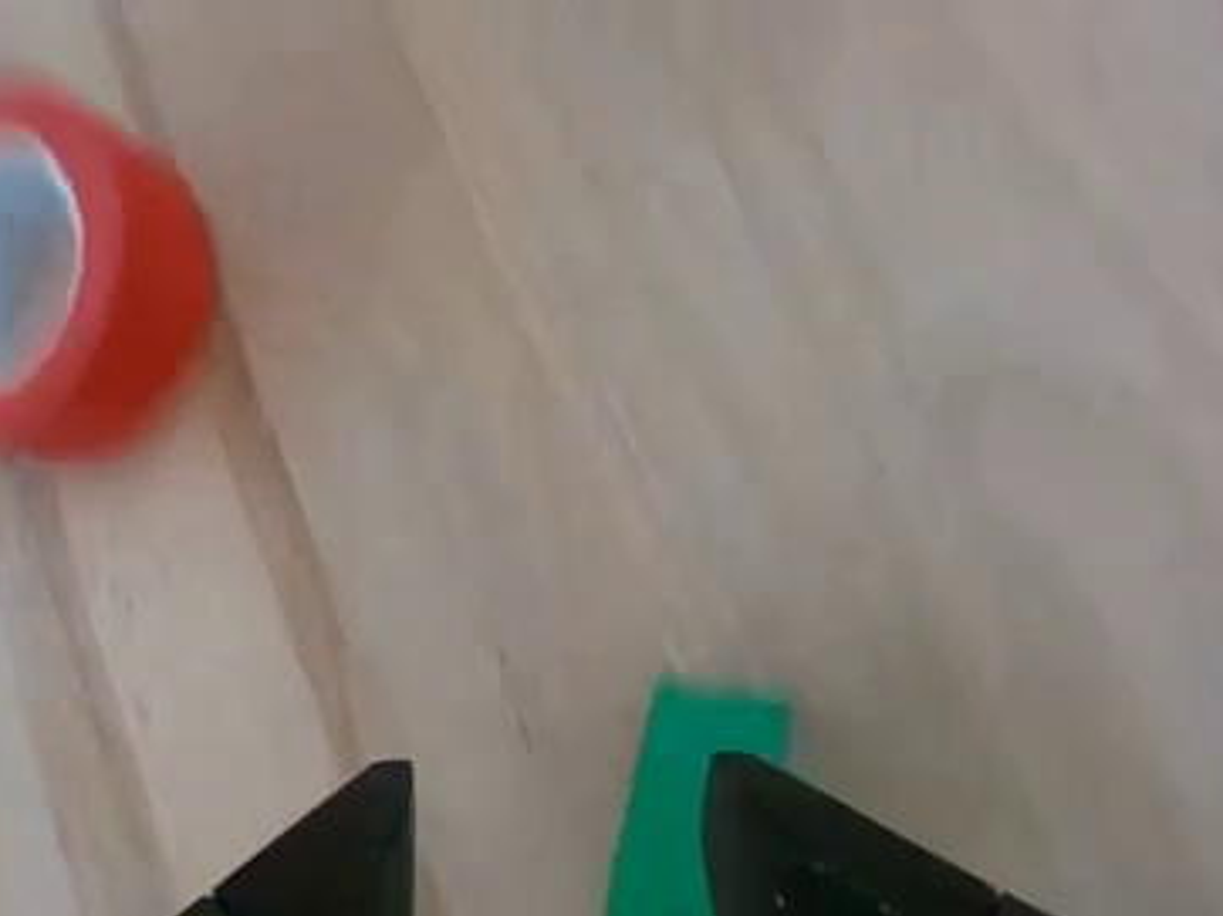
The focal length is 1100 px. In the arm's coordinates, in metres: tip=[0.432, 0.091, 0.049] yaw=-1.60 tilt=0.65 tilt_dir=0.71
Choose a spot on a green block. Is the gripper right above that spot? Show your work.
Green block: pixel (711, 721)
Going straight down, the gripper lands at: (649, 784)
Gap right in the image ~ 0.008 m
Gap up in the image ~ 0.007 m
Image right, in the arm's axes = (cos(yaw), sin(yaw)) = (cos(-1.60), sin(-1.60)) = (-0.029, -1.000)
Image up, in the arm's axes = (-sin(yaw), cos(yaw)) = (1.000, -0.029)
Move = gap right * image right + gap up * image up = 0.008 * (-0.029, -1.000) + 0.007 * (1.000, -0.029) = (0.007, -0.008) m
Target = tip + move = (0.432, 0.091) + (0.007, -0.008) = (0.439, 0.083) m
Length of the move = sqrt(0.007**2 + (-0.008)**2) = 0.011 m
Lined up (within 0.02 m)? 0.011 < 0.02, so yes
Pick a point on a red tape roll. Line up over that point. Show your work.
Red tape roll: pixel (35, 255)
Going straight down, the gripper lands at: (649, 784)
Gap right in the image ~ -0.106 m
Gap up in the image ~ 0.087 m
Image right, in the arm's axes = (cos(yaw), sin(yaw)) = (cos(-1.60), sin(-1.60)) = (-0.029, -1.000)
Image up, in the arm's axes = (-sin(yaw), cos(yaw)) = (1.000, -0.029)
Move = gap right * image right + gap up * image up = -0.106 * (-0.029, -1.000) + 0.087 * (1.000, -0.029) = (0.090, 0.103) m
Target = tip + move = (0.432, 0.091) + (0.090, 0.103) = (0.522, 0.194) m
Length of the move = sqrt(0.090**2 + 0.103**2) = 0.137 m
Already lined up (within 0.02 m)? 0.137 >= 0.02, so no
